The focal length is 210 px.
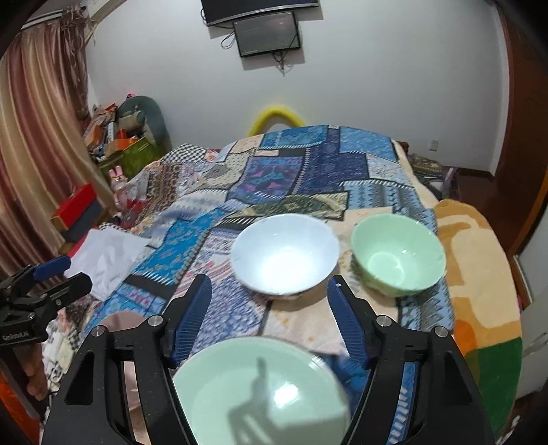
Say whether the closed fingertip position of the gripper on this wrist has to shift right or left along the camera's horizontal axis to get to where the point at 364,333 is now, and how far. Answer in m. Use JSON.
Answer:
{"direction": "right", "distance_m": 0.036}

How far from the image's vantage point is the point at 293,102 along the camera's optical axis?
4.142 feet

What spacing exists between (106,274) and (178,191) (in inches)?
18.93

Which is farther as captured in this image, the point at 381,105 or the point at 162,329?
the point at 381,105

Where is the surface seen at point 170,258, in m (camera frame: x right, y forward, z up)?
(-0.189, 0.375, -0.059)

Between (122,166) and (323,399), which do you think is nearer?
(323,399)

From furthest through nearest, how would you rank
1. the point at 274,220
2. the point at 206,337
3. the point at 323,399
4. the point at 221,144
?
the point at 221,144, the point at 274,220, the point at 206,337, the point at 323,399

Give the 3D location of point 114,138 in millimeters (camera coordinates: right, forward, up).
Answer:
(-1216, 1239, 706)

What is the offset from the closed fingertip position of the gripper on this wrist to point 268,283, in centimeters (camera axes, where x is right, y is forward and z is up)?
(0.0, 16.2, -4.2)

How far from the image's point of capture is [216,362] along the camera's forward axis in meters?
0.200

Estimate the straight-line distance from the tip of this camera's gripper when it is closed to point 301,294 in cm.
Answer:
14.5

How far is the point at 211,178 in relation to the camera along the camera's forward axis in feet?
2.276

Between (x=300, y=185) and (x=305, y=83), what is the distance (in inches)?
40.46

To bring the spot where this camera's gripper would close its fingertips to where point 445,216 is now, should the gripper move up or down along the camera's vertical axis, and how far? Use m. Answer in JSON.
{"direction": "up", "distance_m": 0.057}

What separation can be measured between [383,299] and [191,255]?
32.7cm

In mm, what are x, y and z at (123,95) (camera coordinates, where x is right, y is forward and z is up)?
(-1280, 1265, 1170)

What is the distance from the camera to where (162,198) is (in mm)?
885

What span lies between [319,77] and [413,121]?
30.31 inches

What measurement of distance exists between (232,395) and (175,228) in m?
0.501

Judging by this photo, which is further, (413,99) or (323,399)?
(413,99)

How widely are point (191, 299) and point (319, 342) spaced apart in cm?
18.3

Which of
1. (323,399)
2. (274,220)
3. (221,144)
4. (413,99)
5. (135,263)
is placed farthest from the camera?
(221,144)

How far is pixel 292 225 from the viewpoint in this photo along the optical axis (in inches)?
12.80

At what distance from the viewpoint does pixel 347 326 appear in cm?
8.3

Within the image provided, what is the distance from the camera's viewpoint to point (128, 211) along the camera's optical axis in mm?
865

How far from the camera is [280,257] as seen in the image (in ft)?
1.064

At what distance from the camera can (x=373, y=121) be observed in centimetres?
123.6
